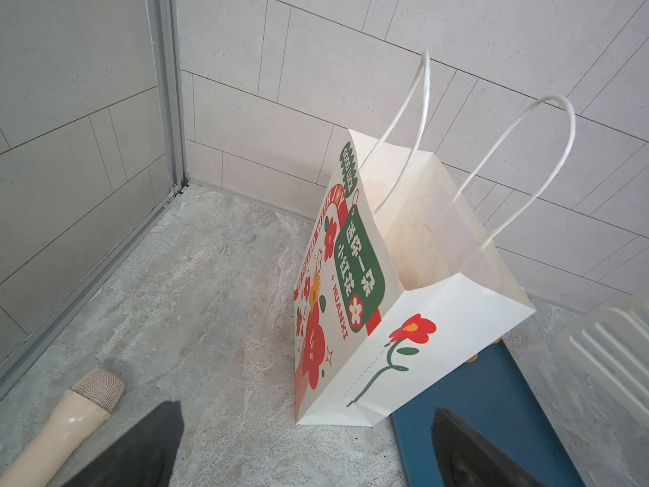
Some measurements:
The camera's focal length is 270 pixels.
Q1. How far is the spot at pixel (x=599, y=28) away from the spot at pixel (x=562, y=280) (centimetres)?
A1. approx 49.6 centimeters

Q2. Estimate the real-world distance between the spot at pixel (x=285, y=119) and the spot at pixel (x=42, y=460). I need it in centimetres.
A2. They're about 54.8 centimeters apart.

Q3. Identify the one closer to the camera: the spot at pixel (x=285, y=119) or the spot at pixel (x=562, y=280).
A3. I'd say the spot at pixel (x=285, y=119).

